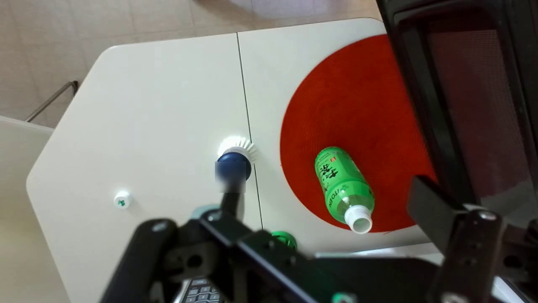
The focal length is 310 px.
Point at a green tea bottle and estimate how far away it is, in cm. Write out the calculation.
Position in the image: (348, 192)
Endpoints: (325, 201), (365, 180)
Size in pixels = √((365 − 325)² + (201 − 180)²) = 45 px
Physical size ≈ 6.1 cm
Distance from the camera = focal length × physical size / size in pixels = 310 × 6.1 / 45 = 42.0 cm
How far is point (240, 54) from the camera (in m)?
0.508
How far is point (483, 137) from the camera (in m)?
0.421
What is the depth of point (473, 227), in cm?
10.9
